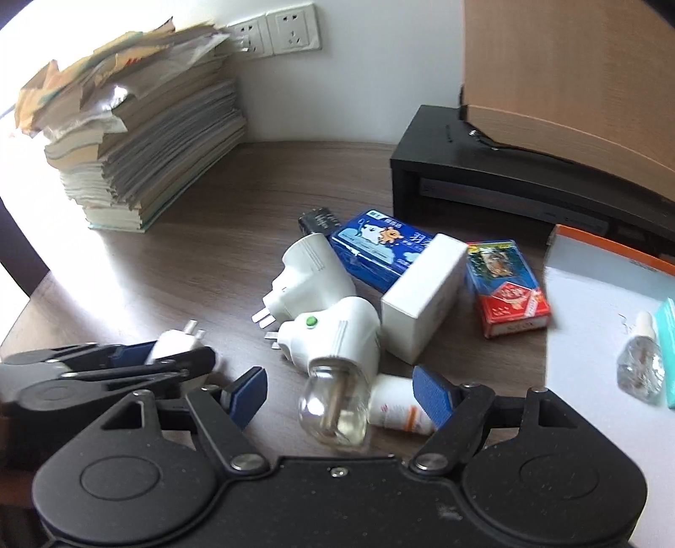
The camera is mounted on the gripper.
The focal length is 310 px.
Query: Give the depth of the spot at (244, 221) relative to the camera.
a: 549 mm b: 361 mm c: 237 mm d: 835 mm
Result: b
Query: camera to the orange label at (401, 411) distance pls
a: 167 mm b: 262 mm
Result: a
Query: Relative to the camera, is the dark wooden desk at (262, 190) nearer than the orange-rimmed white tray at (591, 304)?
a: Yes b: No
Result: b
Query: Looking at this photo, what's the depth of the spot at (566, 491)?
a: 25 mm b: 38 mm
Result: b
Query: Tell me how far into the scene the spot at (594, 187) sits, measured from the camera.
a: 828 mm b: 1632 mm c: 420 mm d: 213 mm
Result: d
